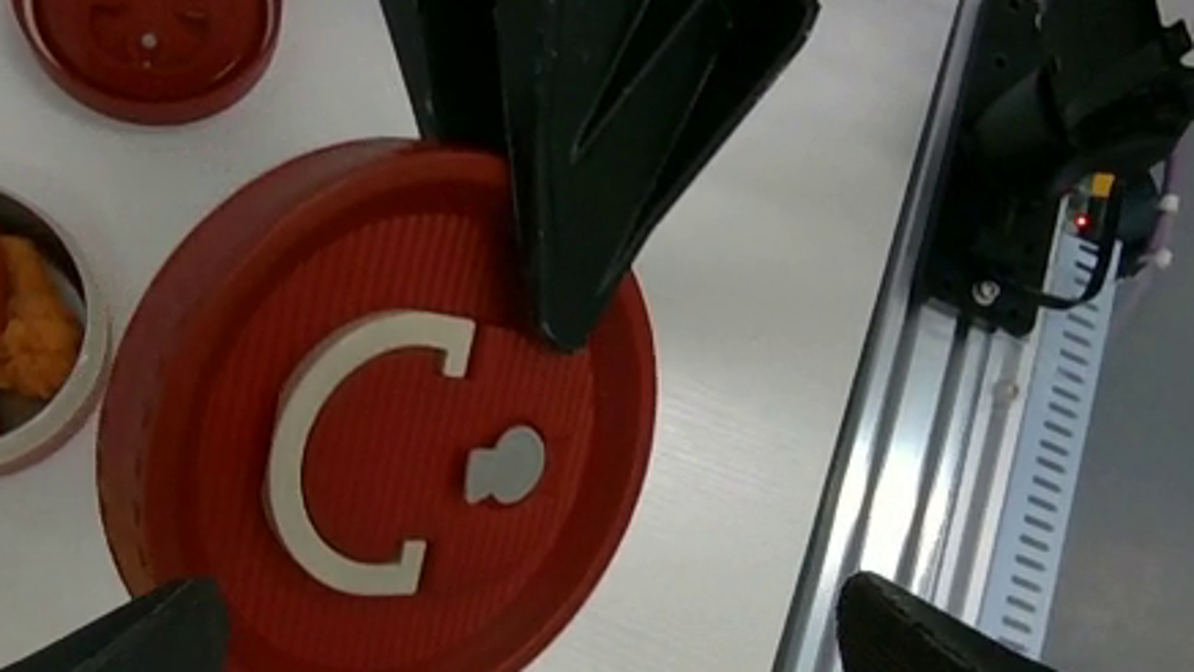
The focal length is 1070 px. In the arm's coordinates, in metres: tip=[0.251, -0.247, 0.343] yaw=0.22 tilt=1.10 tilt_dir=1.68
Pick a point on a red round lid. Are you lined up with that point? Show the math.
Red round lid: pixel (345, 435)
Where the gripper would land if lowered straight down: (445, 635)
Error right in the image ≈ -0.023 m
Error up in the image ≈ 0.033 m
Image right, in the arm's axes = (cos(yaw), sin(yaw)) = (cos(0.22), sin(0.22)) = (0.976, 0.218)
Image up, in the arm's axes = (-sin(yaw), cos(yaw)) = (-0.218, 0.976)
Move = error right × image right + error up × image up = -0.023 × (0.976, 0.218) + 0.033 × (-0.218, 0.976) = (-0.030, 0.027) m
Goal = tip + move = (0.251, -0.247) + (-0.030, 0.027) = (0.221, -0.220) m
Distance to move = √((-0.030)² + 0.027²) = 0.040 m
Lined up (within 0.02 m)? 0.040 ≥ 0.02, so no
